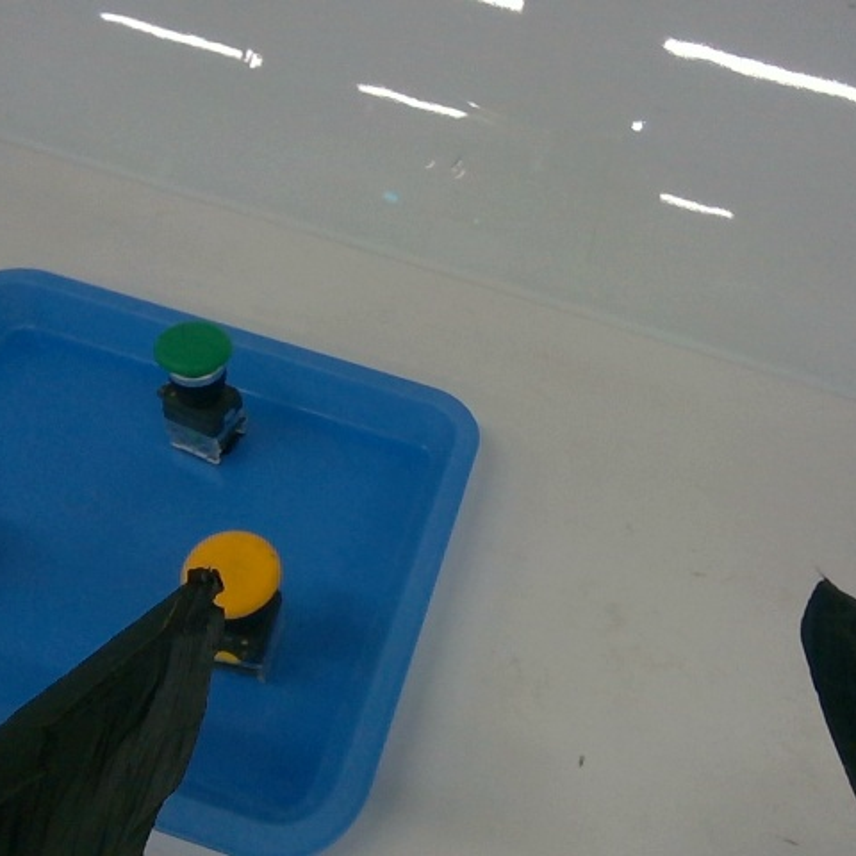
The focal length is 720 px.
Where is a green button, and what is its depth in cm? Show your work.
Position in the image: (195, 352)
Endpoints: (154, 351), (232, 351)
Size in the image = 232 - 154 = 78 px
Actual size ≈ 3.7 cm
Depth = focal length × actual size / size in the image = 720 × 3.7 / 78 = 34.2 cm
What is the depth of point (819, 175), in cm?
49.2
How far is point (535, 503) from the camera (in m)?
0.421
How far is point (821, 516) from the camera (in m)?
0.454
